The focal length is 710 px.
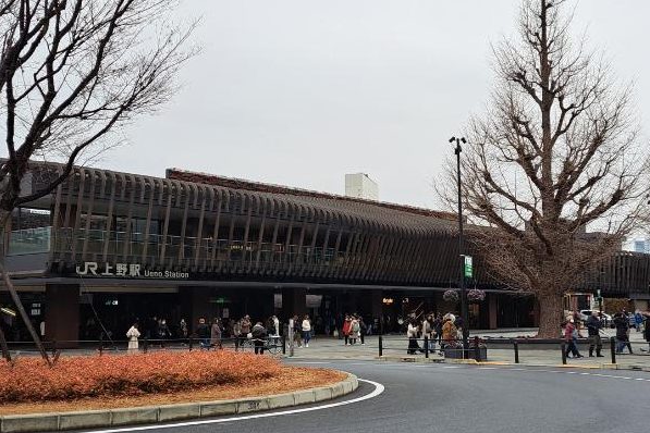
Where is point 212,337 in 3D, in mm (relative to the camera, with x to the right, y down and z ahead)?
(-4431, 4797, 28215)

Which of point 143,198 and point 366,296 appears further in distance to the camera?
point 366,296

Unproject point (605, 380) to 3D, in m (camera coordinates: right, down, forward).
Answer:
(6.69, 3.90, 17.00)

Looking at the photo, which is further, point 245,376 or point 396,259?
point 396,259

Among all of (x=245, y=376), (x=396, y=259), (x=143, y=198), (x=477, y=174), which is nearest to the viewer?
(x=245, y=376)

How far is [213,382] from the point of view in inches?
507

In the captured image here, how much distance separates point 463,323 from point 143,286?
21.2 m

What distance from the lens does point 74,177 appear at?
34.6 meters

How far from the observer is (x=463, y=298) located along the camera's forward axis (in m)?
26.3

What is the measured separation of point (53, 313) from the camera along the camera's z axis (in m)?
36.6

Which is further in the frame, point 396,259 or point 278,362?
point 396,259

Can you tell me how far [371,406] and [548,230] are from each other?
20.8 metres

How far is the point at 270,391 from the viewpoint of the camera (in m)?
12.4

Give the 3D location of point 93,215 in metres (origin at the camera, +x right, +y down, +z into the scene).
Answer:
(-12.09, -0.03, 37.21)

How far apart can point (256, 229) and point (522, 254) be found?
59.3 feet

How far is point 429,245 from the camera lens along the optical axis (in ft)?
180

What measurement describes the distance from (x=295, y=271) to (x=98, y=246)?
13.6m

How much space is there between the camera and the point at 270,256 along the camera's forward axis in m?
43.9

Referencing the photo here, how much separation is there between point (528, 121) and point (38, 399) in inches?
976

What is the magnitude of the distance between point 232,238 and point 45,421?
1292 inches

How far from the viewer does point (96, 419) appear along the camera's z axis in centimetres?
963

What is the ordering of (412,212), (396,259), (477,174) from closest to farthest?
(477,174) → (396,259) → (412,212)

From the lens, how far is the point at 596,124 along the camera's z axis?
29.8m
